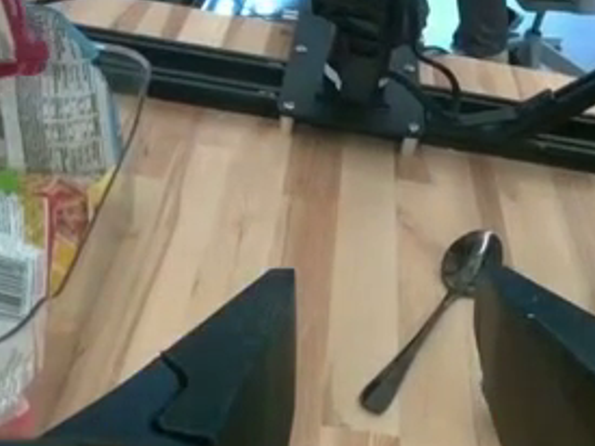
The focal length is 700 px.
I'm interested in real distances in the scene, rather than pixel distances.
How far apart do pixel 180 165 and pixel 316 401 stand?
0.227 meters

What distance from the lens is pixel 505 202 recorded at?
1.854ft

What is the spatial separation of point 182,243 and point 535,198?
294mm

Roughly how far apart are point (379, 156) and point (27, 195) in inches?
12.10

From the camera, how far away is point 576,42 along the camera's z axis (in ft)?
8.211

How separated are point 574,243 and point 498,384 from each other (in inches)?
18.79

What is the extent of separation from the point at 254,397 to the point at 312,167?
1.633ft

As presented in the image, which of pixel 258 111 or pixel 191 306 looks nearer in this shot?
pixel 191 306

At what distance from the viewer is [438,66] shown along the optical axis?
0.647m

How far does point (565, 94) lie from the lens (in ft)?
1.904

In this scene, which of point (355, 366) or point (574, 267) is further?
point (574, 267)

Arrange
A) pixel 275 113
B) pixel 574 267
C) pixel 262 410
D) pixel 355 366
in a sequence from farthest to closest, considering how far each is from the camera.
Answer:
pixel 275 113 → pixel 574 267 → pixel 355 366 → pixel 262 410

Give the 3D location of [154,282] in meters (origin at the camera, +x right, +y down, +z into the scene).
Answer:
(-0.089, 0.037, 0.450)

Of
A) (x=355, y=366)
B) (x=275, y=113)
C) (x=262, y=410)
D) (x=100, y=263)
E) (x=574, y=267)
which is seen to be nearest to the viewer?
(x=262, y=410)

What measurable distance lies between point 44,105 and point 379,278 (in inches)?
9.51

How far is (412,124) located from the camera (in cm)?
58.9

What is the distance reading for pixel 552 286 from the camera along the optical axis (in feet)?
1.625

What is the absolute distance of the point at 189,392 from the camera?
68 millimetres

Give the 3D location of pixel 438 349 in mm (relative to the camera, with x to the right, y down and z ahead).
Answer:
(88, 78, 438)

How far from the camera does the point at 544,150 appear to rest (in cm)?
60.7

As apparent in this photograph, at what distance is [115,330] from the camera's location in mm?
418

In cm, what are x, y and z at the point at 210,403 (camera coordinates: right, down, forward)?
(-0.8, 1.6, 6.6)

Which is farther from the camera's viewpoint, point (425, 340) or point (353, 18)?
point (353, 18)
